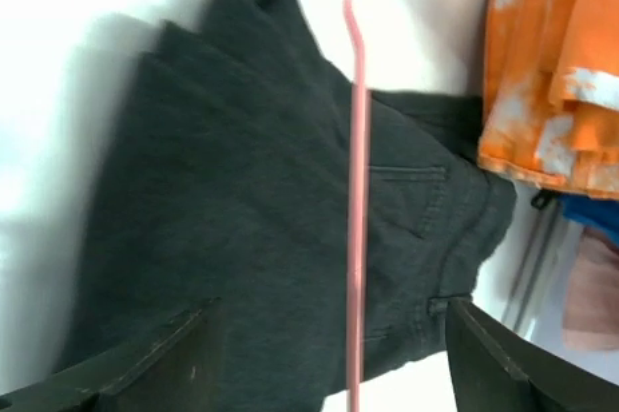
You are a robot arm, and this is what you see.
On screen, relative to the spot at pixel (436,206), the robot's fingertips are lower.
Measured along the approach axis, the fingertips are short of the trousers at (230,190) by 2 inches.
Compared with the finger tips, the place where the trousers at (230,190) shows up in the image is higher.
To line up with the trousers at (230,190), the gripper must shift left.
